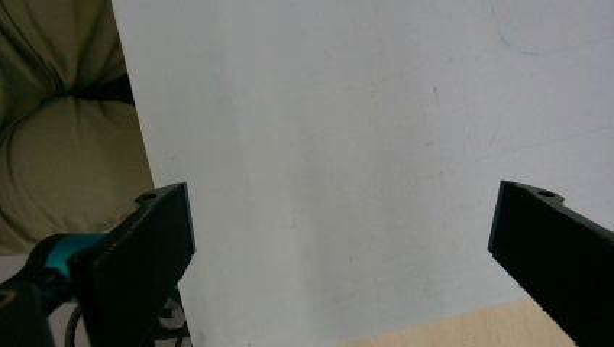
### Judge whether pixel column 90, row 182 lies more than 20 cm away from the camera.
Yes.

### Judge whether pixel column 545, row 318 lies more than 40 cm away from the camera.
No.

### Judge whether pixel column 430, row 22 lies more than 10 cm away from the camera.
Yes.

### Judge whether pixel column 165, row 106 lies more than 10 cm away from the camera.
Yes.

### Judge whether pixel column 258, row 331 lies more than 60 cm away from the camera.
No.

